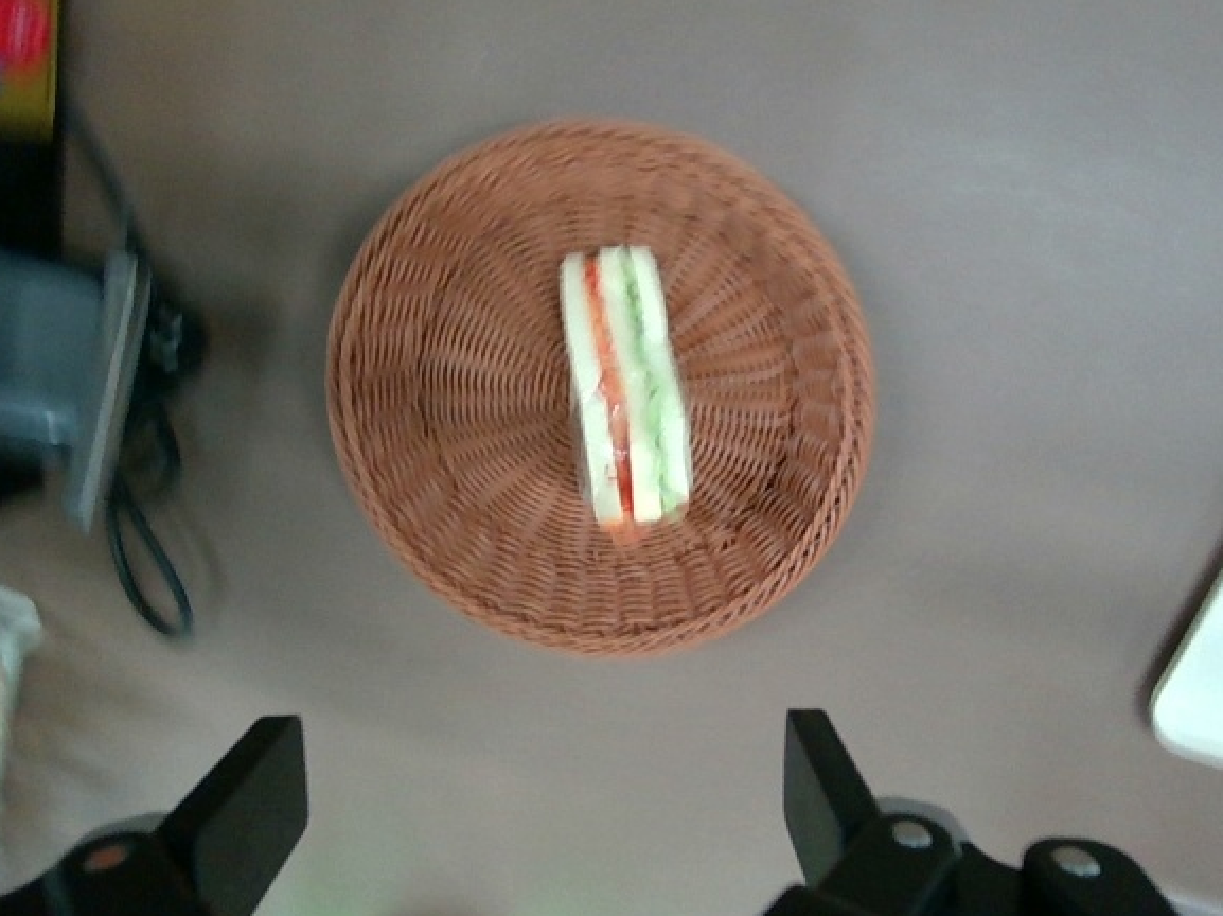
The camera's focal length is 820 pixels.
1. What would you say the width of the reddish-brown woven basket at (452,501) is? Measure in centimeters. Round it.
Probably around 29 centimeters.
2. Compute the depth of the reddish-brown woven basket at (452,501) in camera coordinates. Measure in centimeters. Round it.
About 50 centimeters.
